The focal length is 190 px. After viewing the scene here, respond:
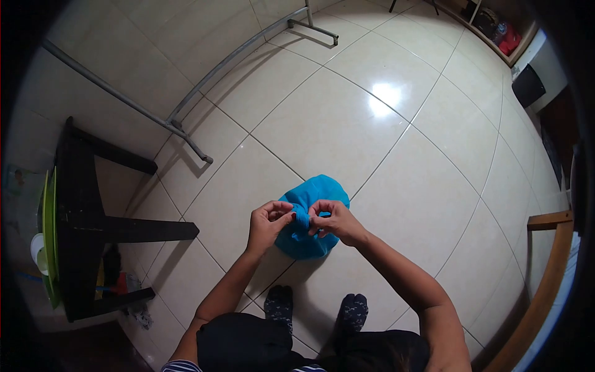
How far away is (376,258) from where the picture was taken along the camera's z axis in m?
0.302

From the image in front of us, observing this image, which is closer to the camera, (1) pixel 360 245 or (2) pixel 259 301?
(1) pixel 360 245

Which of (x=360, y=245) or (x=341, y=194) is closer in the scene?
(x=360, y=245)

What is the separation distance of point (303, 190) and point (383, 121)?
0.387 m

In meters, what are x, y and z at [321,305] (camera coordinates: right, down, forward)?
(0.080, 0.354, 0.495)

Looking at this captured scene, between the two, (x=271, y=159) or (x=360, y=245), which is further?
(x=271, y=159)

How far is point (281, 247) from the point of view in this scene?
498mm

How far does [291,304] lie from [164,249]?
0.645 m

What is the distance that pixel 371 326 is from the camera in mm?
449

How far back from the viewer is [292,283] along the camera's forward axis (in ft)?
1.704

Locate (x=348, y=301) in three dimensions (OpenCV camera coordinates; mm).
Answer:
(155, 329, 474)

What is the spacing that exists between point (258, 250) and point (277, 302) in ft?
0.938

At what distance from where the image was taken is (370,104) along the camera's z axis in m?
0.578

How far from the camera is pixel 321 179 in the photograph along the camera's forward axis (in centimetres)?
46.4

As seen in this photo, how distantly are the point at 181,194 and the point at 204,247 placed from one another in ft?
1.132

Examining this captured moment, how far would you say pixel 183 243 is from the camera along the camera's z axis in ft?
1.969

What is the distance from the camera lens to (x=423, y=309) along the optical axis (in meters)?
0.227

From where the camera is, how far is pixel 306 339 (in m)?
0.484

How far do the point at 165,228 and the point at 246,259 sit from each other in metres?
0.760

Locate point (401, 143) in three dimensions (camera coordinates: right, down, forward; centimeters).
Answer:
(34.7, -15.0, 54.4)

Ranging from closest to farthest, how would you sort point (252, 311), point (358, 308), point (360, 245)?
point (360, 245) < point (358, 308) < point (252, 311)

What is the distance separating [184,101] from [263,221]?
1.586 feet

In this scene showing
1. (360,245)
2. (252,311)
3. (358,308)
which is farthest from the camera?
(252,311)
